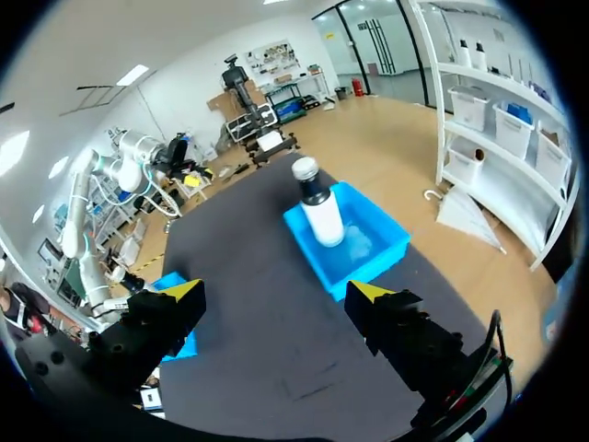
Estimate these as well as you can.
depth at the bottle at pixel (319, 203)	33.6 centimetres
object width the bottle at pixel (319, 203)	6.4 centimetres
